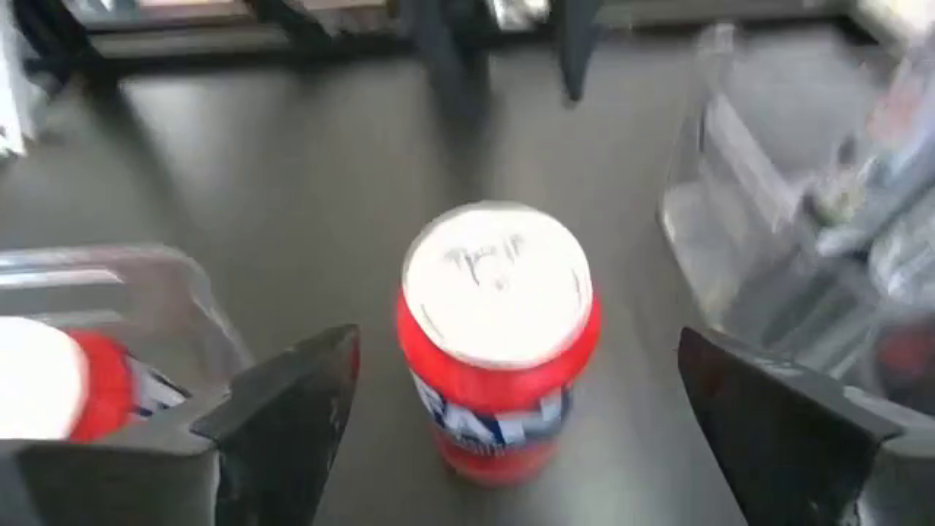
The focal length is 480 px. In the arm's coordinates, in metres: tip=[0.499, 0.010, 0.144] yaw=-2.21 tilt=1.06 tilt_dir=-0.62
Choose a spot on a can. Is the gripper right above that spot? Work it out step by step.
Can: at (497, 344)
Spot straight below the gripper: (518, 386)
Offset right in the picture ≈ -0.005 m
Offset up in the picture ≈ 0.007 m
Picture right, in the arm's axes = (cos(yaw), sin(yaw)) = (cos(-2.21), sin(-2.21)) = (-0.597, -0.803)
Picture up, in the arm's axes = (-sin(yaw), cos(yaw)) = (0.803, -0.597)
Move = offset right × picture right + offset up × picture up = -0.005 × (-0.597, -0.803) + 0.007 × (0.803, -0.597) = (0.009, 0.000) m
Goal = tip + move = (0.499, 0.010) + (0.009, 0.000) = (0.508, 0.010) m
Distance to move = √(0.009² + 0.000²) = 0.009 m
Lined up (within 0.02 m)? 0.009 < 0.02, so yes
